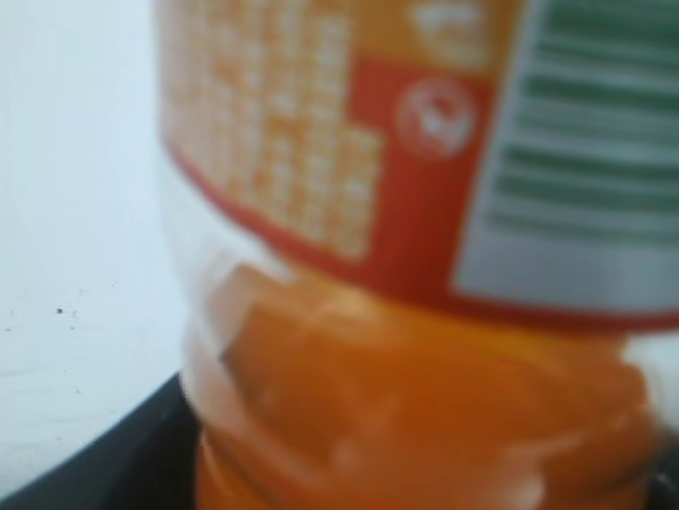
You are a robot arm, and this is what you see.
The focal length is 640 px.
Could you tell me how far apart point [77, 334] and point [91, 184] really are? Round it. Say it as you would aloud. Eight centimetres.
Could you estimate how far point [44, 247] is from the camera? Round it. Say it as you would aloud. Twenty centimetres.
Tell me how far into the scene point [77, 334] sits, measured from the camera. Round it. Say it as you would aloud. Seventeen centimetres.
